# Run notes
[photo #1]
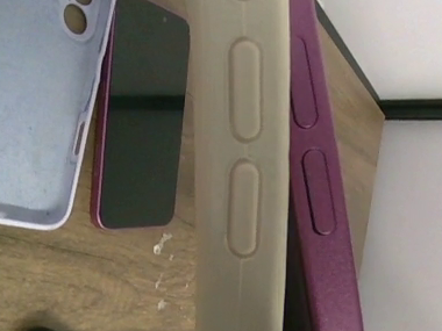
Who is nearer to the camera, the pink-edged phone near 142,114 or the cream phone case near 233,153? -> The cream phone case, by the look of it.
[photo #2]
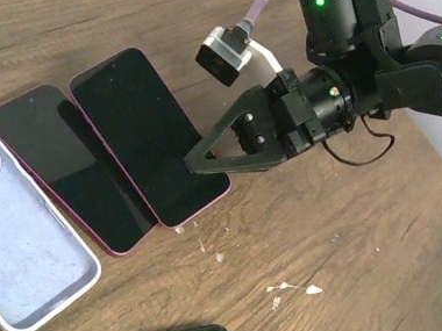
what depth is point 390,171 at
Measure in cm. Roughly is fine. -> The depth is 62 cm.
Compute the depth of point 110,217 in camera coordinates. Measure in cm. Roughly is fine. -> Roughly 35 cm from the viewpoint.
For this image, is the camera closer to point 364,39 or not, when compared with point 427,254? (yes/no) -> yes
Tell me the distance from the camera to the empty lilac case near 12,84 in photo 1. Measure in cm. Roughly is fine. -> The empty lilac case near 12,84 in photo 1 sits about 23 cm away.
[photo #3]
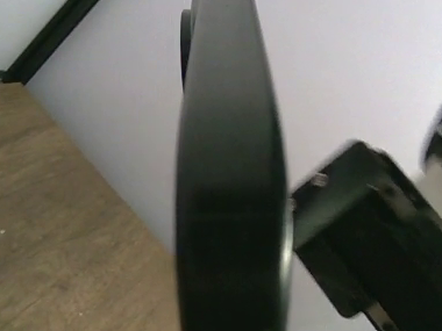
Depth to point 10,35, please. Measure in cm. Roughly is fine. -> I'd estimate 73 cm.
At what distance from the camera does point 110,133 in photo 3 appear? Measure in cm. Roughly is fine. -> 82 cm or so.
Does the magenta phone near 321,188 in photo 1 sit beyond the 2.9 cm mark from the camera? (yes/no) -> yes
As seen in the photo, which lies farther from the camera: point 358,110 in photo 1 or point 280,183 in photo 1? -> The more distant is point 358,110 in photo 1.
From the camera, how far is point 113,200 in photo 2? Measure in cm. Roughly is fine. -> 36 cm, roughly.
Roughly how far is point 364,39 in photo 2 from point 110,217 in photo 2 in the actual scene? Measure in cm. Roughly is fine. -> About 26 cm.
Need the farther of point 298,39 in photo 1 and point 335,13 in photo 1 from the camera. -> Point 335,13 in photo 1 is more distant.
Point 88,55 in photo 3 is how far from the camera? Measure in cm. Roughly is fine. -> That's 80 cm.
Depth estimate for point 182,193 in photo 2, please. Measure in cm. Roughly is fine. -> Point 182,193 in photo 2 sits about 39 cm away.
